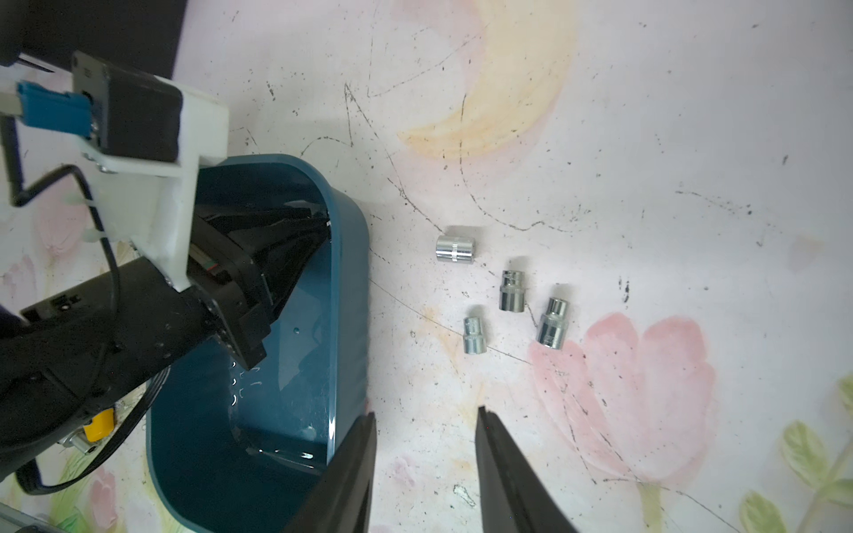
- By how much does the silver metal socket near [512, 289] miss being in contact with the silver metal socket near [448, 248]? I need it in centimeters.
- 2.3 cm
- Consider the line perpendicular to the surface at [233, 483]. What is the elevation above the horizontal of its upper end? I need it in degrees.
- 5 deg
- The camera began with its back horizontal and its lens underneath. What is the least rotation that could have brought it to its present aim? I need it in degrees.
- 16 deg
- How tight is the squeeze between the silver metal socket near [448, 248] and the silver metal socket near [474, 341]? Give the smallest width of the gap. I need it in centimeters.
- 3.7 cm
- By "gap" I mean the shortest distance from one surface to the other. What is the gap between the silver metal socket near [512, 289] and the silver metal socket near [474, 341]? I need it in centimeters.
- 1.8 cm
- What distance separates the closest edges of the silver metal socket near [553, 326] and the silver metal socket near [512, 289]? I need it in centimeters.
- 1.3 cm
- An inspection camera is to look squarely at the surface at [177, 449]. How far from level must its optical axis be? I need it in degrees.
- 9 deg
